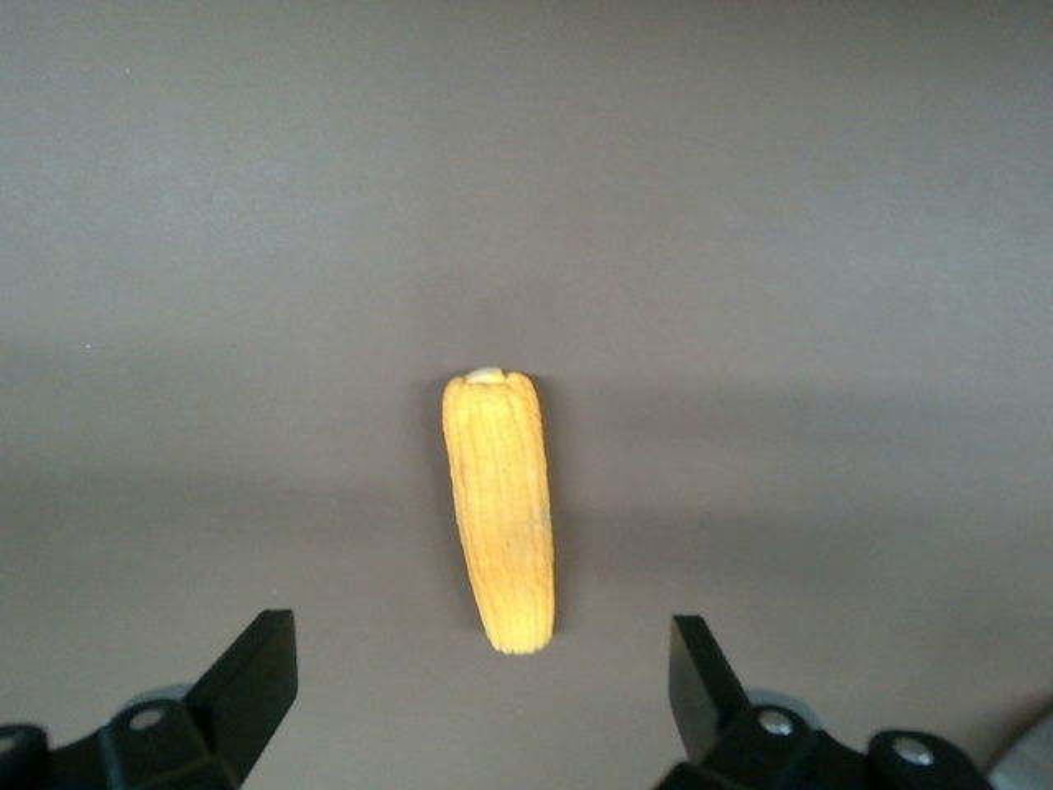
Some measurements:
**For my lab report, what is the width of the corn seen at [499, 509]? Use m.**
around 0.048 meters

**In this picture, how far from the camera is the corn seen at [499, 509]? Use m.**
around 0.321 meters

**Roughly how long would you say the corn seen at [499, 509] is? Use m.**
around 0.156 meters

